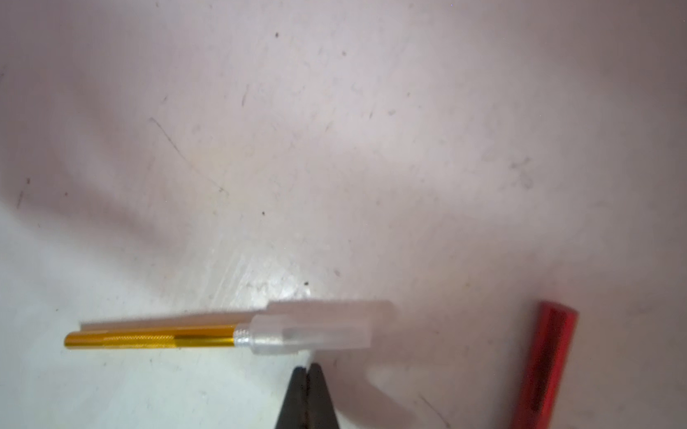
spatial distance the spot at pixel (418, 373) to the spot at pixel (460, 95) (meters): 0.082
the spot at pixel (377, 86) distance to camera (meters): 0.088
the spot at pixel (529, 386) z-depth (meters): 0.086
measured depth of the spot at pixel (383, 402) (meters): 0.097
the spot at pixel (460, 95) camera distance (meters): 0.085
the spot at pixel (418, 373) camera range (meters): 0.094
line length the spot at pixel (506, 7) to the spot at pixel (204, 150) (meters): 0.101
